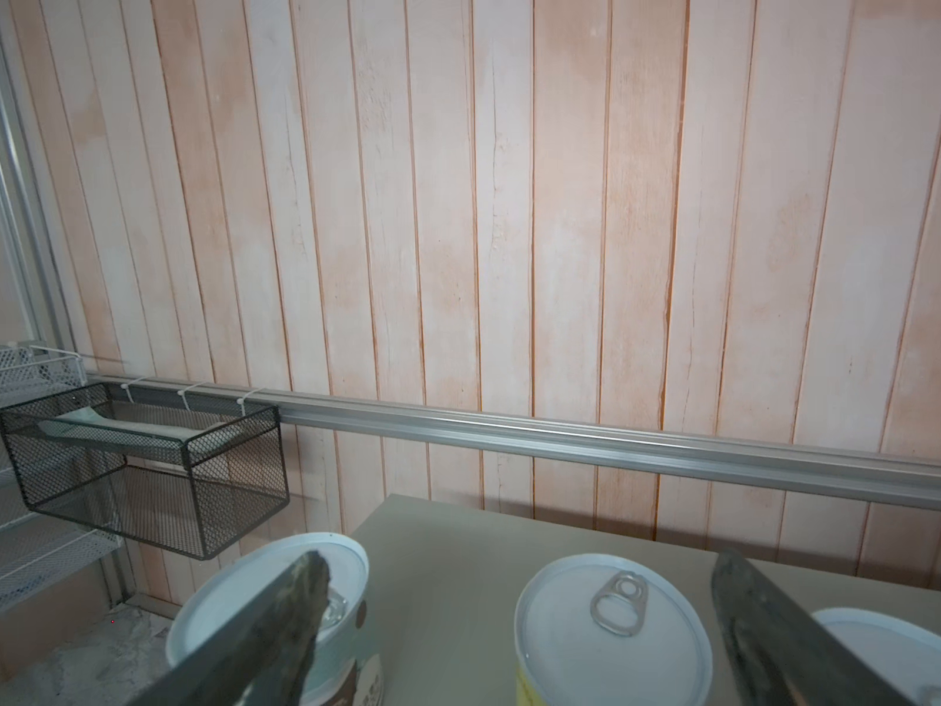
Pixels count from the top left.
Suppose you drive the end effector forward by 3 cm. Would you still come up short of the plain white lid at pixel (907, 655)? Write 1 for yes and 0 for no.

0

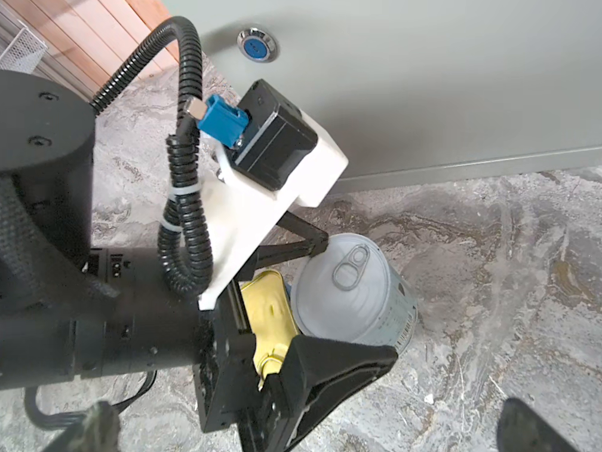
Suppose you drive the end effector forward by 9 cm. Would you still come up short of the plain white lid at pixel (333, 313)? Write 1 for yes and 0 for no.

1

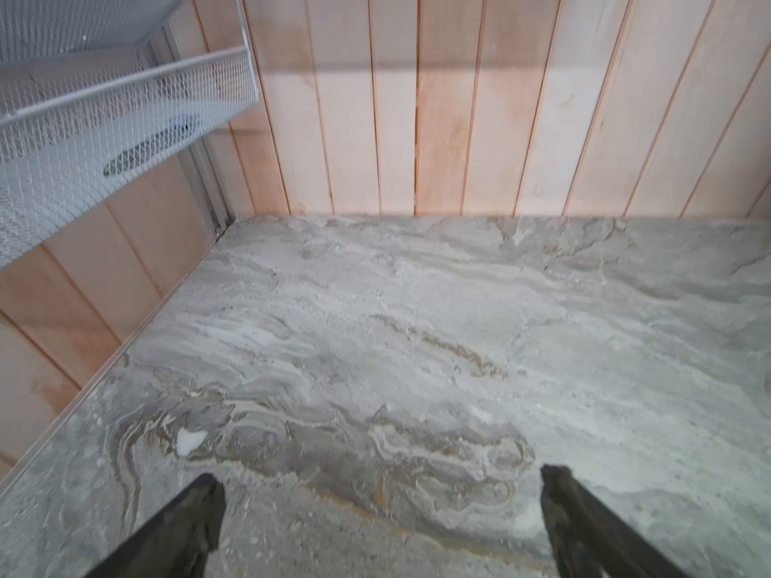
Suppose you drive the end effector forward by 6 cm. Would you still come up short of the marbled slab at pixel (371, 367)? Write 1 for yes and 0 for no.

1

